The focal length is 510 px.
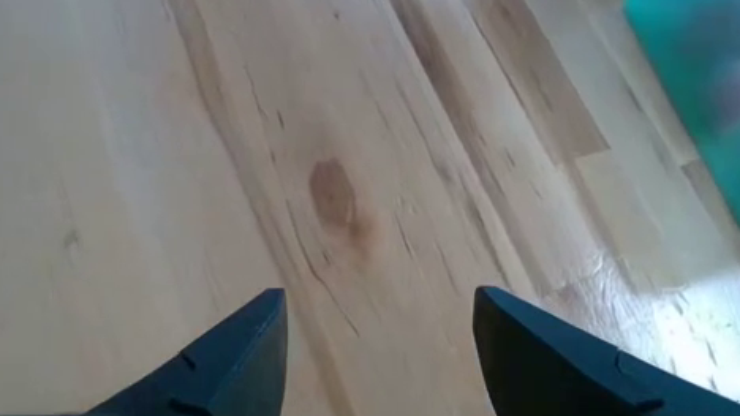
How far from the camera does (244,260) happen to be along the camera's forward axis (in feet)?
0.515

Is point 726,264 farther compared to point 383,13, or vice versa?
point 726,264

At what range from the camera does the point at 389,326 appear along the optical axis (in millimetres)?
168

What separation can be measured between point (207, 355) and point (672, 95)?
312 millimetres

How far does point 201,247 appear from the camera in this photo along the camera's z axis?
6.02 inches

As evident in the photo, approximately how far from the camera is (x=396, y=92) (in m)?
0.213

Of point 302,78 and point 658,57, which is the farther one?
point 658,57

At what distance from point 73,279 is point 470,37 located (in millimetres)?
199

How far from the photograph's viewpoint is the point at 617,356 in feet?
0.245

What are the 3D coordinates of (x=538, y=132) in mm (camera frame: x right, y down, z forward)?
(77, -35, 241)

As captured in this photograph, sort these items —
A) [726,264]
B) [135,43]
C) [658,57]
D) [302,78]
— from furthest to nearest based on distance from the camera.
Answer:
[658,57] > [726,264] > [302,78] > [135,43]

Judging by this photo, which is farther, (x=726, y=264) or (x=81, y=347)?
(x=726, y=264)

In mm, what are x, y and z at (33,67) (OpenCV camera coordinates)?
(-104, -44, 153)

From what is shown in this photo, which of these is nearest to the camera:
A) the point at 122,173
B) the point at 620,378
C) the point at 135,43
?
the point at 620,378

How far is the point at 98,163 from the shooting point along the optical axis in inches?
5.90

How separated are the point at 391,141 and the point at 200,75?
75 millimetres

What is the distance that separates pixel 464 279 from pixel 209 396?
13.9 cm

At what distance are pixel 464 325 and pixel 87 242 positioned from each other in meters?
0.124

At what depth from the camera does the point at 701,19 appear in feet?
0.921

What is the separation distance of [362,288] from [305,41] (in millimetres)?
101

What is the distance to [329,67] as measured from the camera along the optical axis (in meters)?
0.204

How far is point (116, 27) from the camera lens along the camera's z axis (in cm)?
17.1

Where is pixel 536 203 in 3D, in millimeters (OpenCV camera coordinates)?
(70, -2, 221)
